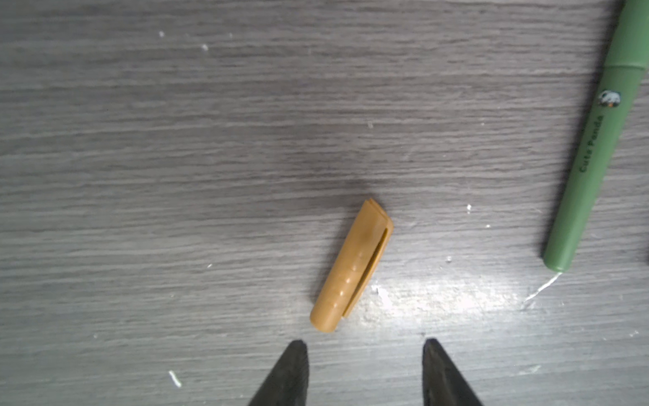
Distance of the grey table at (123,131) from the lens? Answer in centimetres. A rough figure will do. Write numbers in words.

Twelve centimetres.

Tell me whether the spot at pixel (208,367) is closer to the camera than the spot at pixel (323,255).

No.

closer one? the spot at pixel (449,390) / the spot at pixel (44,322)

The spot at pixel (449,390).

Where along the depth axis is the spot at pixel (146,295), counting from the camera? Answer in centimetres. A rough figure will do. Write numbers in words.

Fourteen centimetres.

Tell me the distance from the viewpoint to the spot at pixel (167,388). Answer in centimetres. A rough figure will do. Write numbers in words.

Fifteen centimetres.

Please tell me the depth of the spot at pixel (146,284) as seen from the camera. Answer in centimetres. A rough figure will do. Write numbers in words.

Fourteen centimetres.

